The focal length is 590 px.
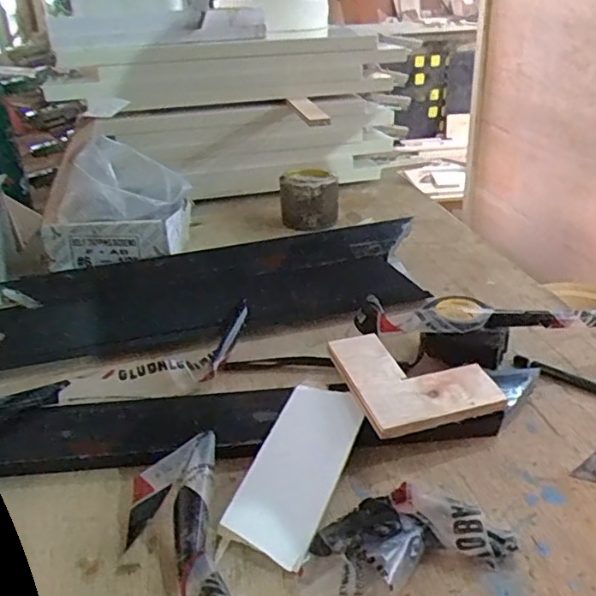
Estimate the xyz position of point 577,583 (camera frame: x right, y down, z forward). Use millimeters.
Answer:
(137, 140, 291)

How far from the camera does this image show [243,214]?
2.592ft

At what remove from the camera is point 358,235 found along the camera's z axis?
1.881 ft

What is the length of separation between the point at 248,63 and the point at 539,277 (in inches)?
38.51

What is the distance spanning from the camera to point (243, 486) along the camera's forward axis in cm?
33.8

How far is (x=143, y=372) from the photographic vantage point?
44.4 centimetres

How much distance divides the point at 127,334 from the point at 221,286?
89 mm

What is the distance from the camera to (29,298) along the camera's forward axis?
1.629 ft

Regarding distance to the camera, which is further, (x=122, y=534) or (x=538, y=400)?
(x=538, y=400)

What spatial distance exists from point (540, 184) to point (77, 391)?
1.326m

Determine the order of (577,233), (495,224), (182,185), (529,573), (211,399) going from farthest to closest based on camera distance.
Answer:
(495,224) > (577,233) > (182,185) > (211,399) > (529,573)

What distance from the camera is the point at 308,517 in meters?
0.324

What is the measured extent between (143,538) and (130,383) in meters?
0.140

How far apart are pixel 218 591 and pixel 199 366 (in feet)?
0.730

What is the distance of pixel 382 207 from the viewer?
80.1cm

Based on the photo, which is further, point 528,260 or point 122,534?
point 528,260

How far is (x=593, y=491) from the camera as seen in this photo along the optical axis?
34.1cm

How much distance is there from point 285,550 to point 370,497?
0.203ft

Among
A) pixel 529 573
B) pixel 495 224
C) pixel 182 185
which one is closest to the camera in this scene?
pixel 529 573

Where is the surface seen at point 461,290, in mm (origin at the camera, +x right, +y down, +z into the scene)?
(159, -7, 574)

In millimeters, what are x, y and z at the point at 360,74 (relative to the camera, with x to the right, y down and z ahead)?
(86, -309, 819)

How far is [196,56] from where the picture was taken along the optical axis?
752 millimetres
